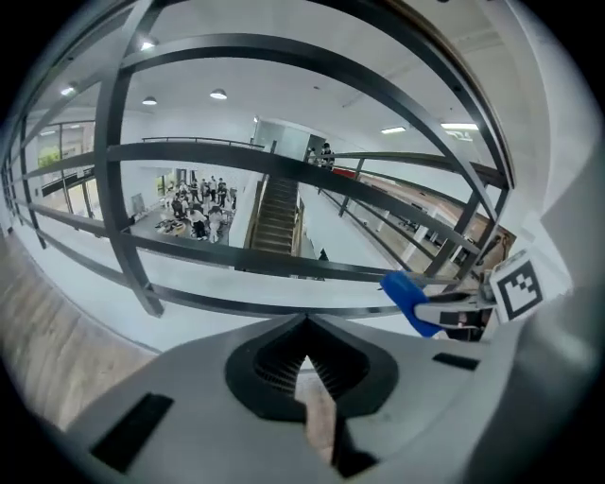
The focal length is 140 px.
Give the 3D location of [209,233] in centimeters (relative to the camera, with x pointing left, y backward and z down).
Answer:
(382.2, -504.8, -36.3)

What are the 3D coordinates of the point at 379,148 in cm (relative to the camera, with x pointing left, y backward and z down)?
(-327.9, -521.3, -417.7)

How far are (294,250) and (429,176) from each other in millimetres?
5245

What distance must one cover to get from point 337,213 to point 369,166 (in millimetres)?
5214

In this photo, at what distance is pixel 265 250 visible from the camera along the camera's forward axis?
13.574 feet

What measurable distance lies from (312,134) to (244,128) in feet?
11.032

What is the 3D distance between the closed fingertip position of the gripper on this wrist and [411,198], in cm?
147.7

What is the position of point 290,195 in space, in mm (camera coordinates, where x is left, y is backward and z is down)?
(554, -5206, -1811)

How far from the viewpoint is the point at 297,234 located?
13.879ft

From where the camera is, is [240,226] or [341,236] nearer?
[341,236]

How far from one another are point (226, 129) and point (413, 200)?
6.803m

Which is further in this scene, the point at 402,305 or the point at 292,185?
the point at 292,185

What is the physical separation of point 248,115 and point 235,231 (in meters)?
5.348

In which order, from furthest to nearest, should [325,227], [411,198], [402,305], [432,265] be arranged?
[325,227] > [411,198] > [432,265] > [402,305]

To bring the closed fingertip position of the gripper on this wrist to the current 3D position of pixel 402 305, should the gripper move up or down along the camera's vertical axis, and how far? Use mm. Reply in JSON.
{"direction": "down", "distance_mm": 56}

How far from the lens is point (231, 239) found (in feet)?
7.568

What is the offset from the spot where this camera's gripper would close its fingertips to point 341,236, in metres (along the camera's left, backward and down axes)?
(-0.427, -1.564, -0.128)

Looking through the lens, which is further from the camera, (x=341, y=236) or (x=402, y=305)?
(x=341, y=236)

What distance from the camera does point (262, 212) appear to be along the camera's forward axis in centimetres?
458.4

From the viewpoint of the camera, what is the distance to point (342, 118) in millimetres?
4514

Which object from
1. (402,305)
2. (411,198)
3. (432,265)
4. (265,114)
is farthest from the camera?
(265,114)

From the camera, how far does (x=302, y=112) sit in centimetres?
431.5

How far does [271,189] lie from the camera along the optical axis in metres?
5.074

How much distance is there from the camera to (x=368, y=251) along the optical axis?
1.276m

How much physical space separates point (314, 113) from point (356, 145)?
7.102 feet

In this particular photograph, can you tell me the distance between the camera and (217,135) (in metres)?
4.452

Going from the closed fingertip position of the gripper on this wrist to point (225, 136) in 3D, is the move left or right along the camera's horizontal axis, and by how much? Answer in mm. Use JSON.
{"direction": "left", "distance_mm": 3265}
